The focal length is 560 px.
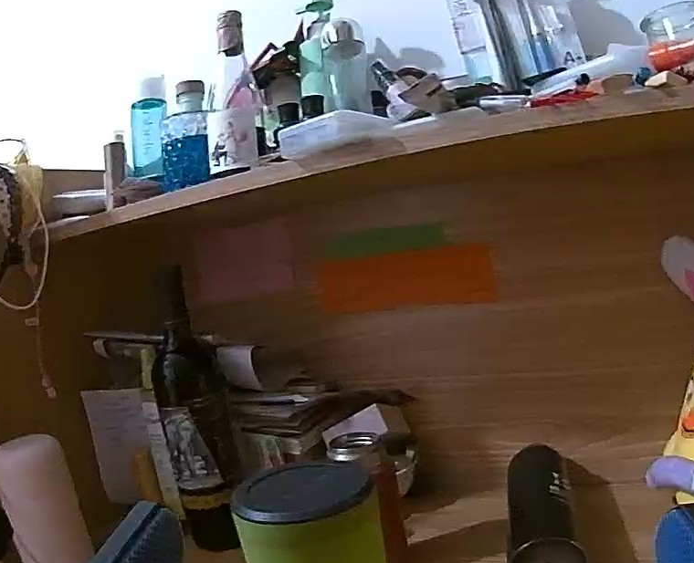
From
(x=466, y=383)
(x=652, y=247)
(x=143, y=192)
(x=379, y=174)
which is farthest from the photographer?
(x=466, y=383)

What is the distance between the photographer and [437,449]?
0.634 metres

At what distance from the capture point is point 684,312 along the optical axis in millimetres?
501

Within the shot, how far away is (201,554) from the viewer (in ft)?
1.774

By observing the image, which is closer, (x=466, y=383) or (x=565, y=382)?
(x=565, y=382)

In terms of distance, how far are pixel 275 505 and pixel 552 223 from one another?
44.0 cm

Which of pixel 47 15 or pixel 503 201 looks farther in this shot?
pixel 47 15

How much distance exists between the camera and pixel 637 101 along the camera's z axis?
312 millimetres

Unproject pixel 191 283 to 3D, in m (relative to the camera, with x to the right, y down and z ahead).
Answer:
(-0.217, -0.001, 0.765)

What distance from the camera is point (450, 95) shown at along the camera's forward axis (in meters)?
0.377

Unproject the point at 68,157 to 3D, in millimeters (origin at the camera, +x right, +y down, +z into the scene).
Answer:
(-491, -228, 891)

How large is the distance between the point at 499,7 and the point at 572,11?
9.7 centimetres

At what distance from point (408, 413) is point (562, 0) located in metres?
0.493

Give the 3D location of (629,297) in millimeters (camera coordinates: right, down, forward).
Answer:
(288, 10, 526)

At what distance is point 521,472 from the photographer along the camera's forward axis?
0.491m

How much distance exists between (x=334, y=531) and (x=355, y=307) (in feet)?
1.493

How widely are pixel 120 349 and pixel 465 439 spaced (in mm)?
420

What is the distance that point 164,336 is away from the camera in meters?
0.558

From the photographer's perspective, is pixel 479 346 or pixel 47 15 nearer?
pixel 479 346

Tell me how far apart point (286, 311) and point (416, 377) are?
0.605 feet

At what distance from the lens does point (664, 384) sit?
517 mm

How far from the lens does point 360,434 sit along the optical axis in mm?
476

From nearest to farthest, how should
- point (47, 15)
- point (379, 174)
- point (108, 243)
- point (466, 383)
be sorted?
point (379, 174) → point (466, 383) → point (108, 243) → point (47, 15)
